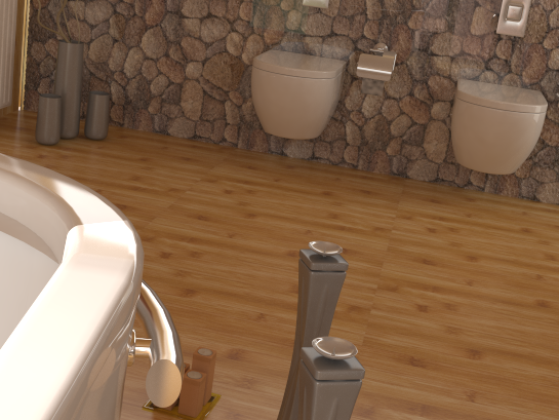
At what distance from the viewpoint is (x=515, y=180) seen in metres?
4.24

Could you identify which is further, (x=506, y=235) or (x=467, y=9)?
(x=467, y=9)

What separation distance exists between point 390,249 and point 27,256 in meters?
2.26

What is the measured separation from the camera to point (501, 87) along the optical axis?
4.04 meters

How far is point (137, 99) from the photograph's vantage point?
449cm

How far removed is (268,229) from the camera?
3.35 metres

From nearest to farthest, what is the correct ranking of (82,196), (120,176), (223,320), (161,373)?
(161,373), (82,196), (223,320), (120,176)

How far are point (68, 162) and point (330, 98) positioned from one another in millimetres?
1161

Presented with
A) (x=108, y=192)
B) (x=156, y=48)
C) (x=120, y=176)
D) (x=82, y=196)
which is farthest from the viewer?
(x=156, y=48)

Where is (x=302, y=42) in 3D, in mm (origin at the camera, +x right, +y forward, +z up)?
(105, 4263, 786)

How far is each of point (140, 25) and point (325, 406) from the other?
11.0ft

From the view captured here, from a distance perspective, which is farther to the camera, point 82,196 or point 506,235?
point 506,235

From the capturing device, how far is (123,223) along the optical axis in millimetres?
1111

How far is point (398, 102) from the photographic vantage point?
4.25 m

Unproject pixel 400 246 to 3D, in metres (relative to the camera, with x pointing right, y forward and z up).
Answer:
(0.44, 3.37, -0.13)

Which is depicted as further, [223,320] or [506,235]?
[506,235]

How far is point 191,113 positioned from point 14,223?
329 centimetres

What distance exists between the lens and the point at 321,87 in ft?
12.6

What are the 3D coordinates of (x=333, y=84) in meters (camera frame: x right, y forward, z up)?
(0.23, 3.92, 0.54)

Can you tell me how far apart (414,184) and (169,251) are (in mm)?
1642

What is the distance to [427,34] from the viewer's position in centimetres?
414

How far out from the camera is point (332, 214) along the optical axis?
3.65 metres

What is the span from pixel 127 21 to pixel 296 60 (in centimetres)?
93
